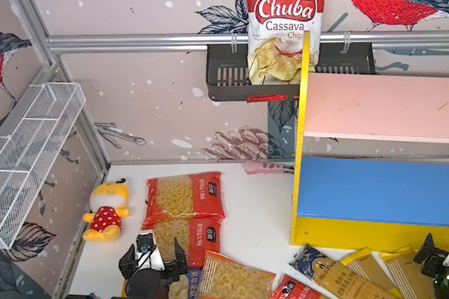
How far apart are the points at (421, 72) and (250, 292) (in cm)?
74.7
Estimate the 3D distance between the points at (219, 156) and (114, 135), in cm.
33.4
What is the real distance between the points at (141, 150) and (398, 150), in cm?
84.8
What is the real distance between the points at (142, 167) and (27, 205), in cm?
53.4
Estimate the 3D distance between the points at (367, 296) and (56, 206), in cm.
84.3
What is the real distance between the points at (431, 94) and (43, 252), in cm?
99.2
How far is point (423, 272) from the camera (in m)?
0.858
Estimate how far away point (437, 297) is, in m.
0.772
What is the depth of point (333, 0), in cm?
90.4
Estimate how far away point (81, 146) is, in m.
1.167
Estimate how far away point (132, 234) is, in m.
1.054
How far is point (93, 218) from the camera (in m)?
1.040
